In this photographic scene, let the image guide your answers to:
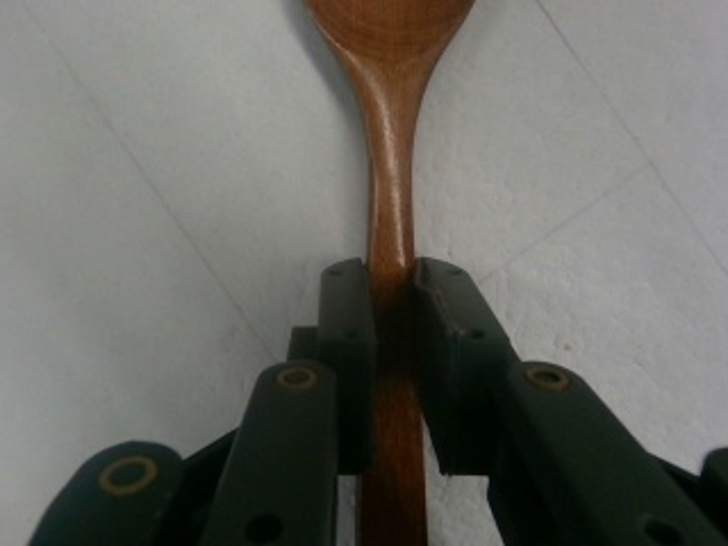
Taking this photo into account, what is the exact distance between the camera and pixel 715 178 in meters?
0.11

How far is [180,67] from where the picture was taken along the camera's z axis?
0.350 feet

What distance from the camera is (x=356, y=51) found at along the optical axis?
8.6cm

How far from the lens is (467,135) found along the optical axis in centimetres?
10.8

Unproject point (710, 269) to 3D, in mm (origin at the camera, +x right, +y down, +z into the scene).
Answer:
(76, -1, 110)

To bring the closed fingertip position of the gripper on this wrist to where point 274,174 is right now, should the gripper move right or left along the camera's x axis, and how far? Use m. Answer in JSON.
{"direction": "left", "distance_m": 0.025}

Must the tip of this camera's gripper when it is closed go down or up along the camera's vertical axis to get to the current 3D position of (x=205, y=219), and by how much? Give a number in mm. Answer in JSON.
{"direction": "up", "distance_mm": 18}

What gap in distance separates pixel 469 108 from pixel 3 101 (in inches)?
4.08

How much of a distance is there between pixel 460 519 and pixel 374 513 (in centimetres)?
3.5

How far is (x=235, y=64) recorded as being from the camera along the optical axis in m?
0.11

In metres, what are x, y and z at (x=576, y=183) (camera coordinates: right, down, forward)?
(0.046, -0.020, 0.109)

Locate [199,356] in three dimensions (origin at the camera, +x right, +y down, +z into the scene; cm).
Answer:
(-3.7, 1.9, 11.0)

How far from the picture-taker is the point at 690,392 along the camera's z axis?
0.11m

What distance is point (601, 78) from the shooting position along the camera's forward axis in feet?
0.35

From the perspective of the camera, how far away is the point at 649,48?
107 millimetres

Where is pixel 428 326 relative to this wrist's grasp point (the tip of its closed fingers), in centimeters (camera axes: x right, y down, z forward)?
(0.5, 0.2, -3.3)

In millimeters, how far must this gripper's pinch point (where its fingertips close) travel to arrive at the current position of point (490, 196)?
32

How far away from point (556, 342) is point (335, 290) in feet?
0.18

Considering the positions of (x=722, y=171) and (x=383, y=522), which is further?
(x=722, y=171)

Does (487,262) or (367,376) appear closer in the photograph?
(367,376)

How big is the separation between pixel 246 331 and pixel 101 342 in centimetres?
3.4

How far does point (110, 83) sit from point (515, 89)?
3.49 inches

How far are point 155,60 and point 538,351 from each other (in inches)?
4.17

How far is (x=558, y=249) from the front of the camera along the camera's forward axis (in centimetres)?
11.0
